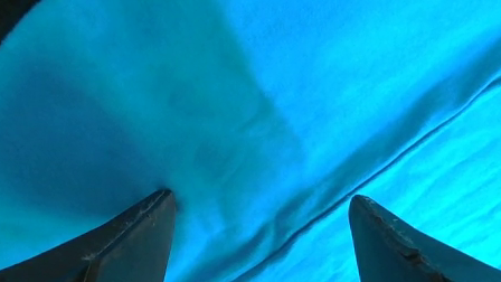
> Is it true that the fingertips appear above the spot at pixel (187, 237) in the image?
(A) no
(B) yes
(B)
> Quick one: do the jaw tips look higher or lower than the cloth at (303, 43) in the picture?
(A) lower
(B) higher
(A)
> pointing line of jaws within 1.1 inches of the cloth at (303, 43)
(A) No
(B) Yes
(A)
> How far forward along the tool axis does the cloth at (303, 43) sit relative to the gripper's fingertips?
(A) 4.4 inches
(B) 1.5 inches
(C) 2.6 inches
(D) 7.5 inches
(B)
